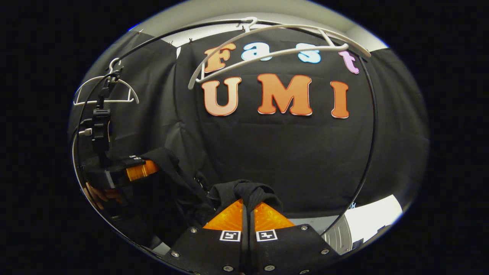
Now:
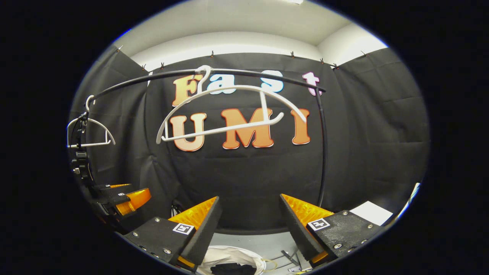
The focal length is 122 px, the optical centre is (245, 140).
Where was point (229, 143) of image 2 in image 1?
[265, 107]
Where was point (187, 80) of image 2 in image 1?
[220, 50]
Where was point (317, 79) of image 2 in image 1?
[353, 58]
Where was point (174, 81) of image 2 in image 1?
[205, 52]
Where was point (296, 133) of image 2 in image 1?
[336, 105]
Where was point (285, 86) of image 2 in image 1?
[322, 59]
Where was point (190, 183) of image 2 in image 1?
[219, 152]
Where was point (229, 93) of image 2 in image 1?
[265, 60]
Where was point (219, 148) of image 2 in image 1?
[253, 112]
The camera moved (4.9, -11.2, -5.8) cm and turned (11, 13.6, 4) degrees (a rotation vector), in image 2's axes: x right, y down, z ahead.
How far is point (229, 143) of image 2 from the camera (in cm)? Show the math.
Match in image 1: (265, 107)
Lens distortion: too large to triangulate
Depth by eye ≈ 94.3 cm
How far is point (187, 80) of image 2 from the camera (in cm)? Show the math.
Match in image 1: (220, 50)
Lens distortion: too large to triangulate
Depth by eye ≈ 90.7 cm
